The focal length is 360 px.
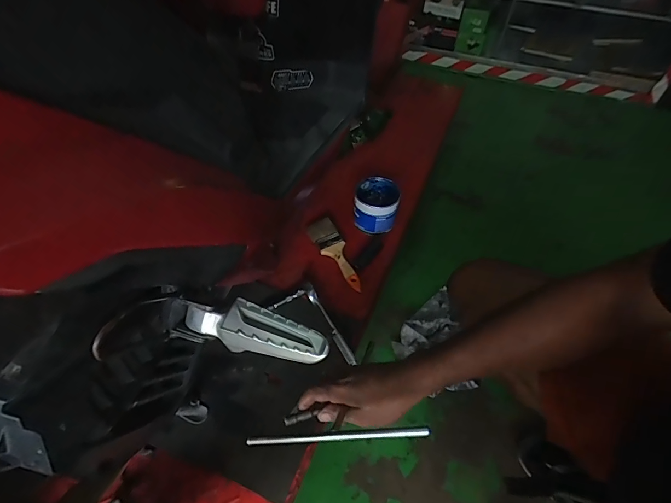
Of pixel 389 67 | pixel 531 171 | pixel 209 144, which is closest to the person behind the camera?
pixel 209 144

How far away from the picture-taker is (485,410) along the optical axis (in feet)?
2.32

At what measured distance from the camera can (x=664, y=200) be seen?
1.48 metres

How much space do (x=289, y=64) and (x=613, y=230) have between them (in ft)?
5.22

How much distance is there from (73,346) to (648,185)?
190.1cm

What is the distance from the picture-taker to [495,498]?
63.7 cm

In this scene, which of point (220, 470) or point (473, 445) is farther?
point (473, 445)

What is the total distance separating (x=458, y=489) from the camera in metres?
0.65

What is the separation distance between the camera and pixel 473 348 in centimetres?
40.7

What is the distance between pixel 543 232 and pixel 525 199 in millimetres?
212

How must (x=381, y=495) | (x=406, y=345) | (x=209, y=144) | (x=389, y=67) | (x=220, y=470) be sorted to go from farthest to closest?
(x=389, y=67) > (x=406, y=345) > (x=381, y=495) > (x=220, y=470) > (x=209, y=144)

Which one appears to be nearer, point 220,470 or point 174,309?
point 174,309

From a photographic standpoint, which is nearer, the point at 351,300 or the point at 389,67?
the point at 351,300

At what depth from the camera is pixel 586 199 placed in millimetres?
1500

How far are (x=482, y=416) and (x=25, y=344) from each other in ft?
2.40

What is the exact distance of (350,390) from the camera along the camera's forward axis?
42.3cm

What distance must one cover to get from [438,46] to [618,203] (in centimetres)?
102.0

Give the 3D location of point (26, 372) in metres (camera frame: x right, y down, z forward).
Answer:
(-0.181, 0.071, 0.212)

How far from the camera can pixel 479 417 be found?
704mm

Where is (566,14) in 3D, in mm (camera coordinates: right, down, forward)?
(843, -867, 1318)

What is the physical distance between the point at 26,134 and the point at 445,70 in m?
1.86

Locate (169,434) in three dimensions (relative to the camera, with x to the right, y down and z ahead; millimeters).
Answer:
(-257, 284, 560)

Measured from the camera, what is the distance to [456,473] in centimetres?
66.1
